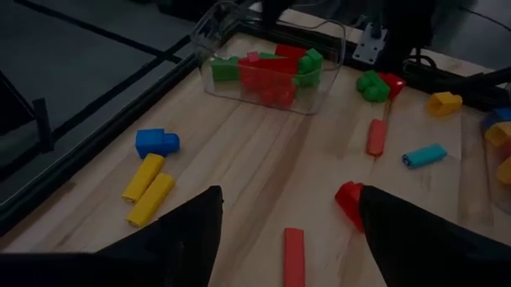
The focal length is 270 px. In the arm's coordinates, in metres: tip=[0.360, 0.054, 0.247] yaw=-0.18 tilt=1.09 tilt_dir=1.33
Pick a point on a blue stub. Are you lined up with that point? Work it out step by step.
Blue stub: at (432, 153)
Going straight down, the gripper lands: below the image
Offset right in the image ≈ 0.281 m
Offset up in the image ≈ 0.242 m
Image right, in the arm's axes = (cos(yaw), sin(yaw)) = (cos(-0.18), sin(-0.18)) = (0.984, -0.179)
Image up, in the arm's axes = (-sin(yaw), cos(yaw)) = (0.179, 0.984)
Move = offset right × image right + offset up × image up = 0.281 × (0.984, -0.179) + 0.242 × (0.179, 0.984) = (0.320, 0.188) m
Goal = tip + move = (0.360, 0.054) + (0.320, 0.188) = (0.680, 0.242) m
Distance to move = √(0.320² + 0.188²) = 0.371 m
Lined up (within 0.02 m)? 0.371 ≥ 0.02, so no
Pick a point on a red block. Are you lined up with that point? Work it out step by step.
Red block: at (294, 234)
Going straight down, the gripper lands: below the image
Offset right in the image ≈ 0.043 m
Offset up in the image ≈ 0.096 m
Image right, in the arm's axes = (cos(yaw), sin(yaw)) = (cos(-0.18), sin(-0.18)) = (0.984, -0.179)
Image up, in the arm's axes = (-sin(yaw), cos(yaw)) = (0.179, 0.984)
Move = offset right × image right + offset up × image up = 0.043 × (0.984, -0.179) + 0.096 × (0.179, 0.984) = (0.059, 0.087) m
Goal = tip + move = (0.360, 0.054) + (0.059, 0.087) = (0.419, 0.141) m
Distance to move = √(0.059² + 0.087²) = 0.105 m
Lined up (within 0.02 m)? 0.105 ≥ 0.02, so no
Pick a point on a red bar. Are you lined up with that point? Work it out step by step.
Red bar: at (378, 125)
Going straight down, the gripper lands: below the image
Offset right in the image ≈ 0.203 m
Offset up in the image ≈ 0.301 m
Image right, in the arm's axes = (cos(yaw), sin(yaw)) = (cos(-0.18), sin(-0.18)) = (0.984, -0.179)
Image up, in the arm's axes = (-sin(yaw), cos(yaw)) = (0.179, 0.984)
Move = offset right × image right + offset up × image up = 0.203 × (0.984, -0.179) + 0.301 × (0.179, 0.984) = (0.254, 0.260) m
Goal = tip + move = (0.360, 0.054) + (0.254, 0.260) = (0.614, 0.314) m
Distance to move = √(0.254² + 0.260²) = 0.363 m
Lined up (within 0.02 m)? 0.363 ≥ 0.02, so no
